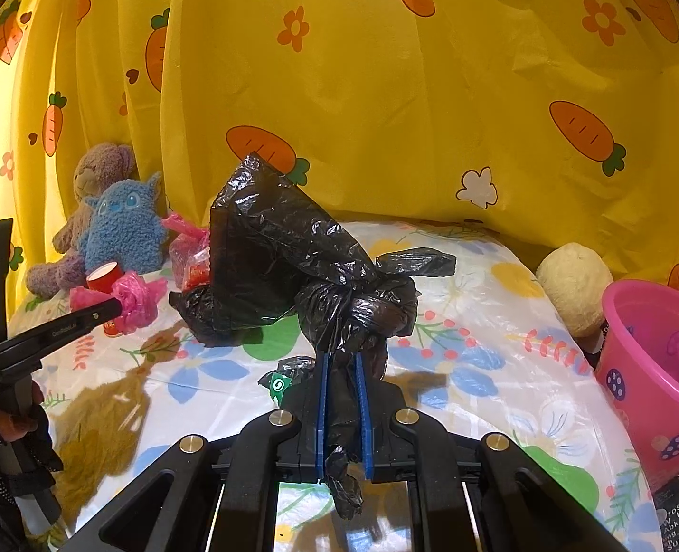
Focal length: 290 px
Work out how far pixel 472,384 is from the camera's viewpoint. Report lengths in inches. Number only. 8.5
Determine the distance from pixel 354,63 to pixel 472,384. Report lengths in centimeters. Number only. 39.3
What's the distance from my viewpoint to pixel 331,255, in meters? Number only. 0.141
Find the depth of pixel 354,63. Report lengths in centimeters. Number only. 31.2
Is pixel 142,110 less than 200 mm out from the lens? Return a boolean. False
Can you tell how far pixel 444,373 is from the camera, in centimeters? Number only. 23.1
